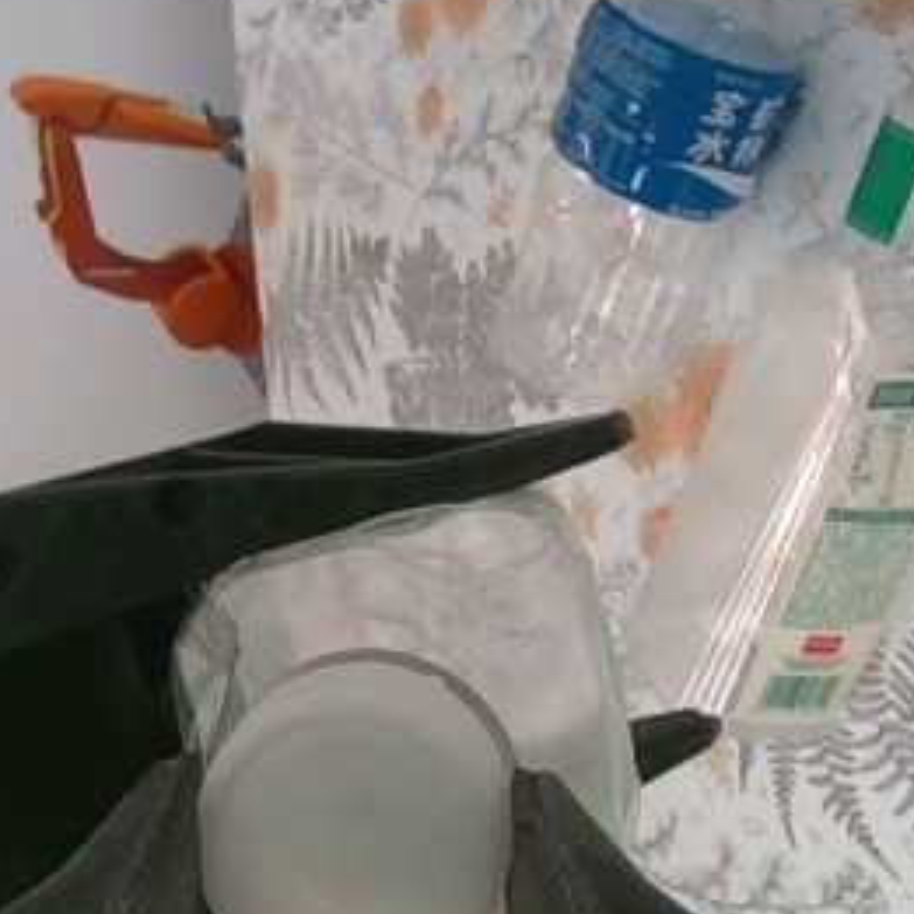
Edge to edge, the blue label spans 0.063 m.
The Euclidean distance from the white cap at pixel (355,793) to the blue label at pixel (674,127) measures 0.308 m.
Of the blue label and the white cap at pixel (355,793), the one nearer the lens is the white cap.
